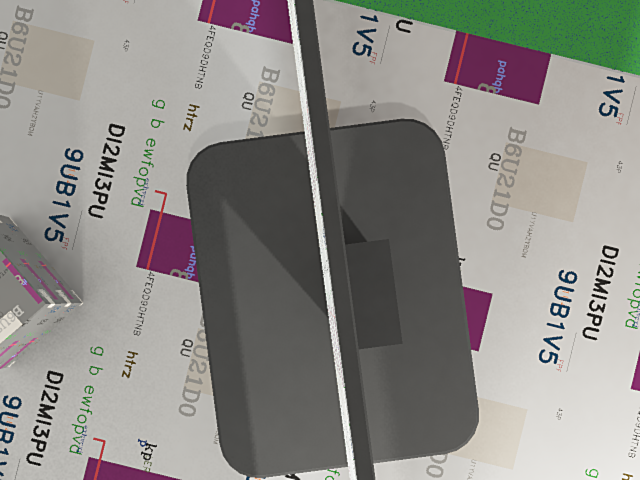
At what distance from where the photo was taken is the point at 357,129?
4.471 feet

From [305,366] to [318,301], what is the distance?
43 millimetres

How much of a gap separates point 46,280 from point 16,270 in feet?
0.29

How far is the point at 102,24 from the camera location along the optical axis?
1.37 m

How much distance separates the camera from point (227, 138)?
1372mm

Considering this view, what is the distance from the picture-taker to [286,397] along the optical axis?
135.8 cm

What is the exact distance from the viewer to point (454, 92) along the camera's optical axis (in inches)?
54.08

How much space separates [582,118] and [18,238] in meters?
0.37

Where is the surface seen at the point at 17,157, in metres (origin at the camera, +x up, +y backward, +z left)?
(0.054, -1.371, 0.198)

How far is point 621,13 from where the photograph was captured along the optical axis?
7.278ft

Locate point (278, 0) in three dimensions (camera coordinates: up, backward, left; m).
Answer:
(0.157, -1.375, 0.027)

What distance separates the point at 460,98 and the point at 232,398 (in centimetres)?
24.6

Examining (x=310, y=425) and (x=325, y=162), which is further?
(x=310, y=425)

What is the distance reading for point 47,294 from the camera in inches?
48.02

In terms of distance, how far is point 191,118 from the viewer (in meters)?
1.37
